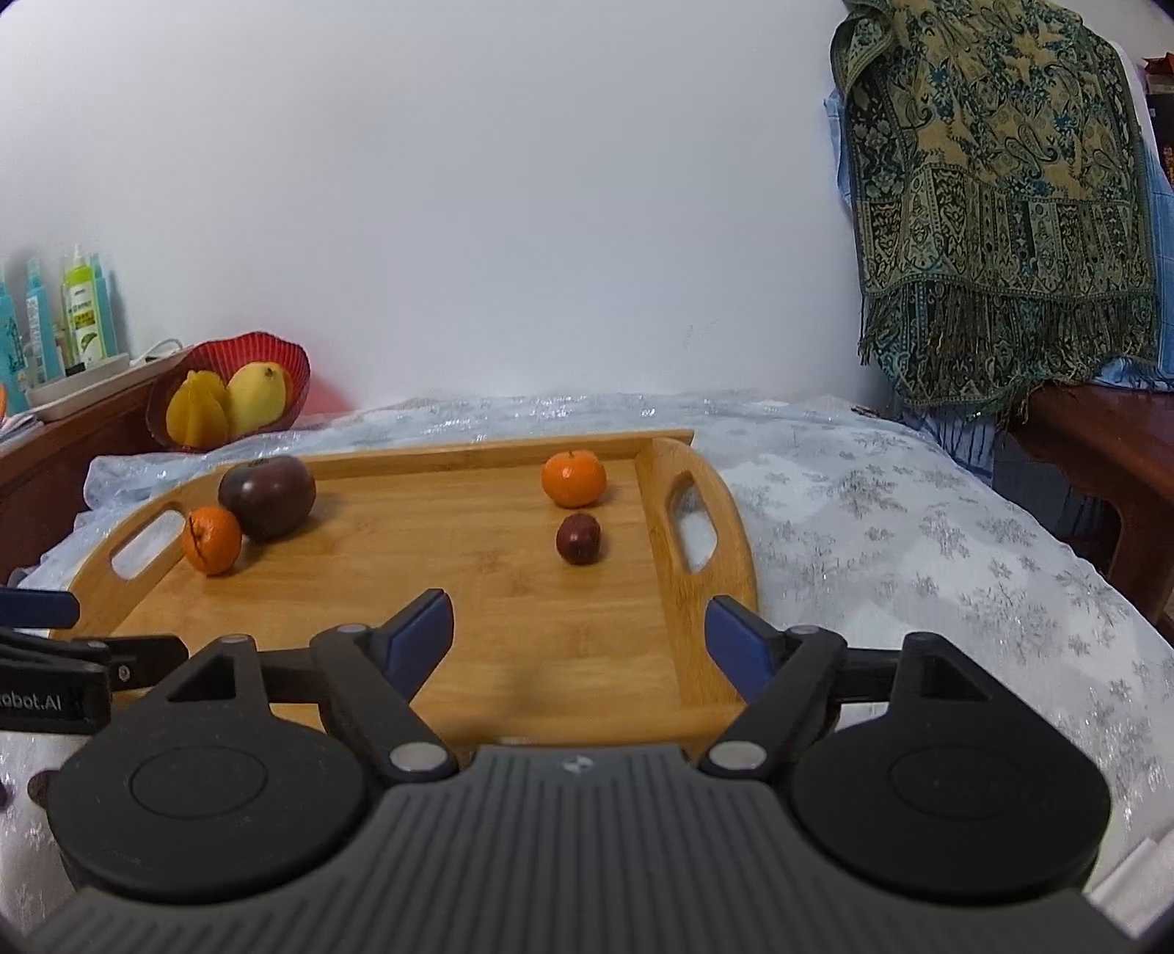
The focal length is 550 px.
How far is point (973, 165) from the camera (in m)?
0.44
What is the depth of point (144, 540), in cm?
30.0
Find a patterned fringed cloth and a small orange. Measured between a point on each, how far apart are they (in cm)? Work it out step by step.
Patterned fringed cloth: pixel (996, 150), depth ≈ 44.5 cm
Small orange: pixel (572, 475), depth ≈ 30.8 cm
Gap across the image ≈ 66.1 cm
Depth gap = 44.5 - 30.8 = 13.7 cm
Total distance = √(gap across the image² + depth gap²) = √(66.1² + 13.7²) = 67.5 cm
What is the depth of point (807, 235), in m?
0.61
